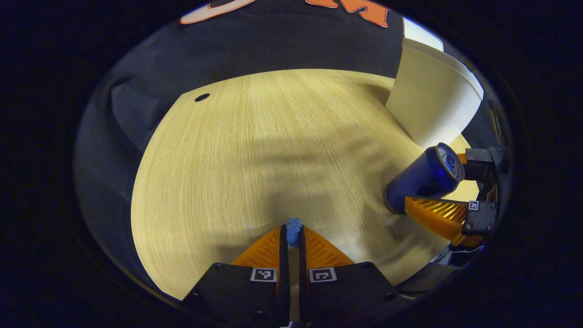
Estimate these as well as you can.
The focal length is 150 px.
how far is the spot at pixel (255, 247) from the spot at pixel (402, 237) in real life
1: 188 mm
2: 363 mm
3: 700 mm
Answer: 1: 188 mm
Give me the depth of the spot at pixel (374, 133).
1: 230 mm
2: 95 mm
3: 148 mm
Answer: 1: 230 mm
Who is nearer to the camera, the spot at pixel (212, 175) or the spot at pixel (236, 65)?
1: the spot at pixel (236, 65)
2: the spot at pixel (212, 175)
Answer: 2: the spot at pixel (212, 175)
